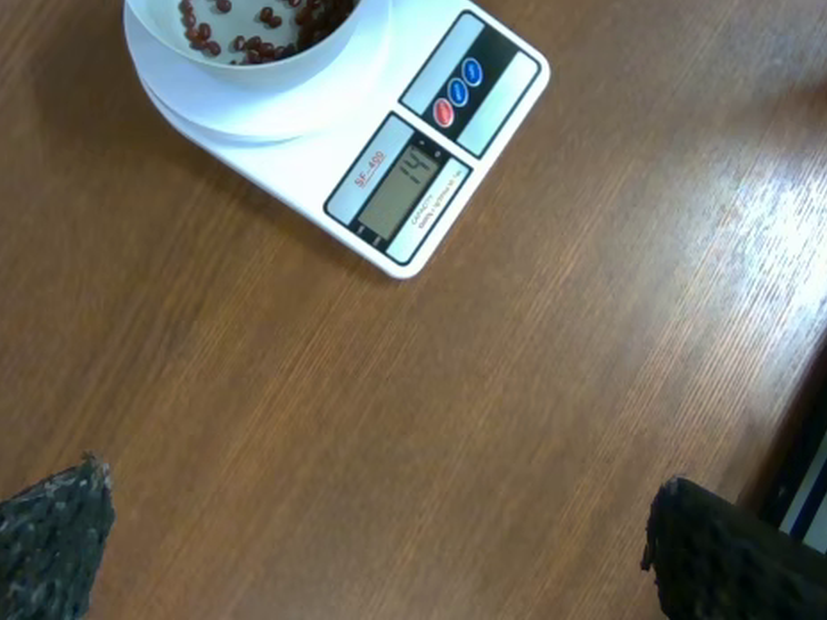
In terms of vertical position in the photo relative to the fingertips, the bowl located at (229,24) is further up.
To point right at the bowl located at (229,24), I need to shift 0.084m left and 0.070m up.
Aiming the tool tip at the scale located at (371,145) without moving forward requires 0.010m left and 0.010m up.
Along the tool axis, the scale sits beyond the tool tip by 0.249m.
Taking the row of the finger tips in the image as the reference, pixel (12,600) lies below it.
